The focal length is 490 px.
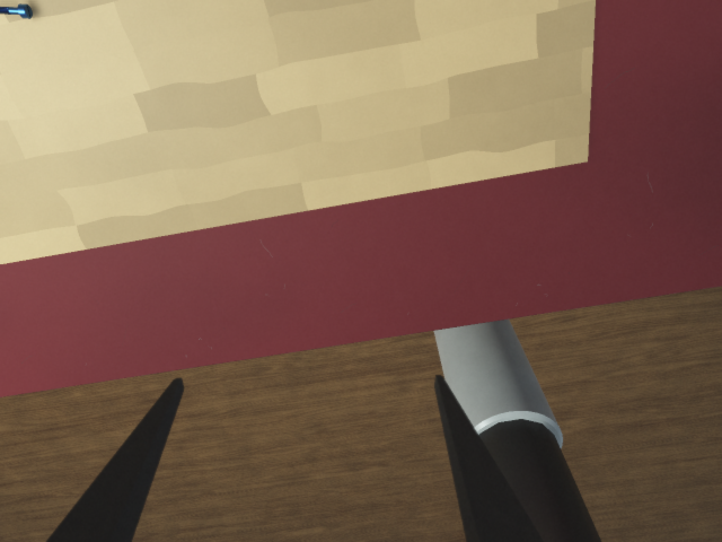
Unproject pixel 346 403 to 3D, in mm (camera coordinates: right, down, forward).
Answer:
(-37, 351, 1302)

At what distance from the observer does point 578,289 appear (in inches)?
15.06

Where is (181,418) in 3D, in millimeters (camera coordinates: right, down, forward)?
(-483, 395, 1322)

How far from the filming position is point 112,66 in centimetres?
29.8

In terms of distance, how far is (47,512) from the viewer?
151.5 cm

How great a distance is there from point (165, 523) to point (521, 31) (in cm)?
172.1

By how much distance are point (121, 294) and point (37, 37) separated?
0.18m

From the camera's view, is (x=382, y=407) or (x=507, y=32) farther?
(x=382, y=407)

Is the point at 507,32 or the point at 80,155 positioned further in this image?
the point at 80,155

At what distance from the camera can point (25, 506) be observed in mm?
1500

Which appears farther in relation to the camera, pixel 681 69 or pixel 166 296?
pixel 166 296

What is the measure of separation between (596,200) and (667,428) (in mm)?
1316

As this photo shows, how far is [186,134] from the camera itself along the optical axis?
0.32 metres

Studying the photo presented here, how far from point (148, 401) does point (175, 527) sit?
0.55 metres

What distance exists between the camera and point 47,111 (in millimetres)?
310

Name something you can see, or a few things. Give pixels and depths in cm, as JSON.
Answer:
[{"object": "bolt", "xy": [19, 10], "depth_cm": 27.6}]

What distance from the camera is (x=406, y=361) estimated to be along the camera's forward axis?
4.047 ft

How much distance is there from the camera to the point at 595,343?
3.975ft
